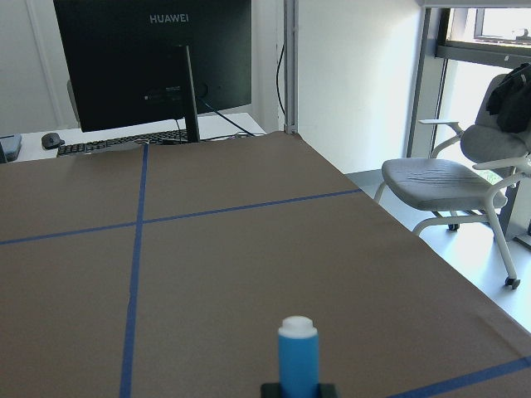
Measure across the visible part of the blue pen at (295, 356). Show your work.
Physical size: about 1.6 cm
Endpoints: (279, 356), (319, 356)
Size in the image = 319 - 279 = 40 px
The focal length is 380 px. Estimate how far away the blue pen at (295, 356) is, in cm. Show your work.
Depth = focal length * physical size / size in the image = 380 * 1.6 / 40 = 15.2 cm
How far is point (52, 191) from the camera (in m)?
0.755
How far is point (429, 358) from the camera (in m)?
0.376
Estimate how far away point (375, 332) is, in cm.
40.8
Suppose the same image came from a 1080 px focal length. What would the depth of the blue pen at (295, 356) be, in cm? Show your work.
Depth = focal length * physical size / size in the image = 1080 * 1.6 / 40 = 43.2 cm
